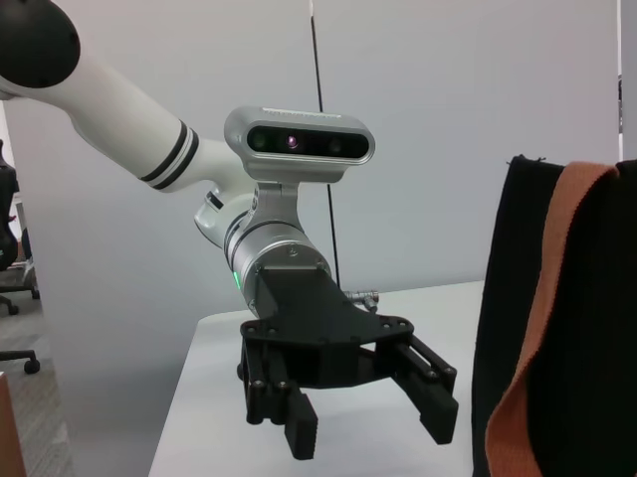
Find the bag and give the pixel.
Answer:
[606,329]

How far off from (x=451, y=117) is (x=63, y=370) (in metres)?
0.637

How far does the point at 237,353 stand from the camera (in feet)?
2.289

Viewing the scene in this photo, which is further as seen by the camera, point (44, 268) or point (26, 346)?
point (26, 346)

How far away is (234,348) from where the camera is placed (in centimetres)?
71.3

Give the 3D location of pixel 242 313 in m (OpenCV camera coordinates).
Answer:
(-0.116, 0.103, 0.839)

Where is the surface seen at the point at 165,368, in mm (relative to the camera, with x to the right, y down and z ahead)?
(-225, 181, 852)

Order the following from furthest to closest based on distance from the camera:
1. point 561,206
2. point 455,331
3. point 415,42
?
point 415,42, point 455,331, point 561,206

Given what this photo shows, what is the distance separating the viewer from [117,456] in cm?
87.0

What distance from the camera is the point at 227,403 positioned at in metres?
0.580

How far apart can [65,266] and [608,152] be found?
756 mm

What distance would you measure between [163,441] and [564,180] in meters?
0.422

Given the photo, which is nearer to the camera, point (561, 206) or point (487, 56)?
point (561, 206)

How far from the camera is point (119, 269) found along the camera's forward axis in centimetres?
82.4

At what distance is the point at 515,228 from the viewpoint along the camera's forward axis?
26.2cm

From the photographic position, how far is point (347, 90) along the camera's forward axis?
793 mm

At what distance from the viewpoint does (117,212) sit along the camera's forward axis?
0.809 meters

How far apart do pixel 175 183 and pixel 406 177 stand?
37.5 centimetres
